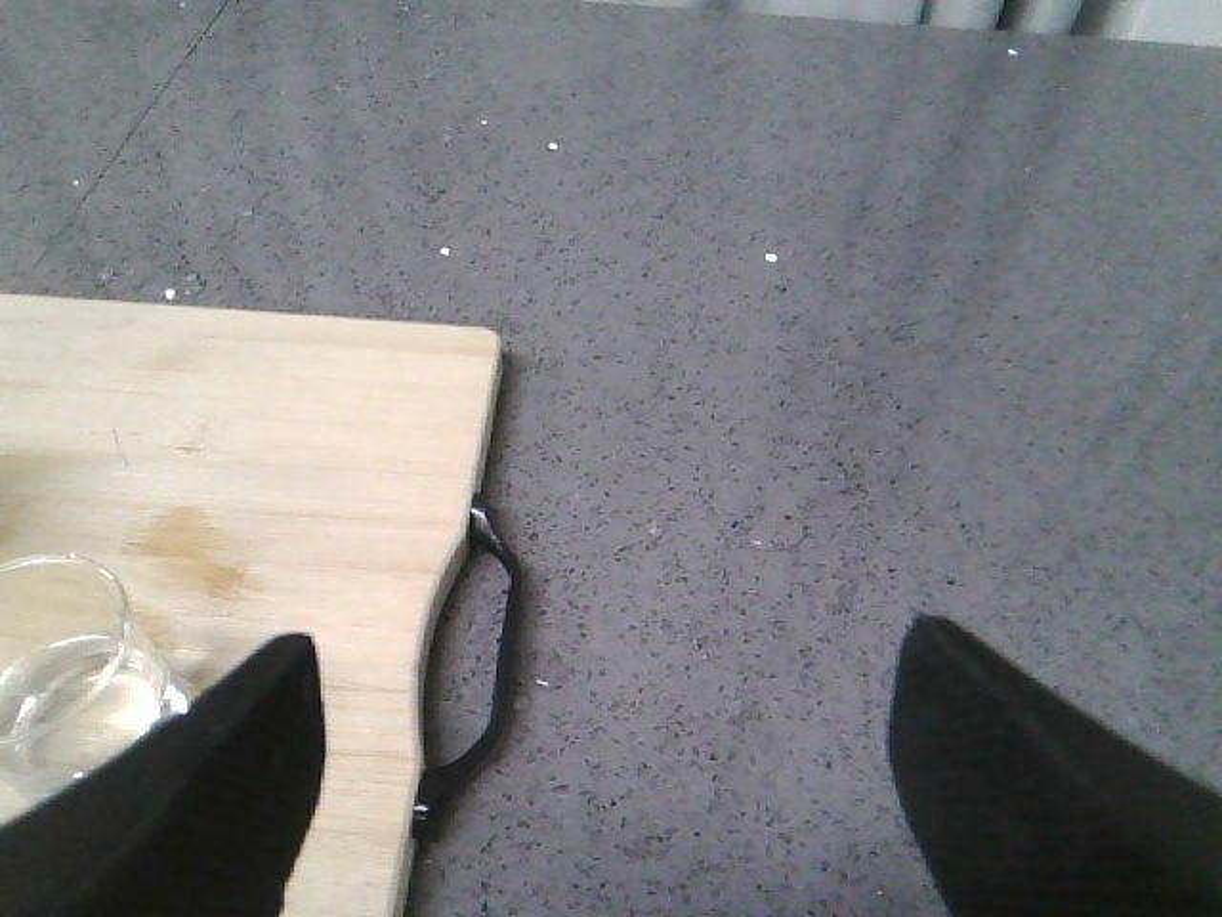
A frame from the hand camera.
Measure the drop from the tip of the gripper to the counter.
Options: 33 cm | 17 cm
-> 17 cm
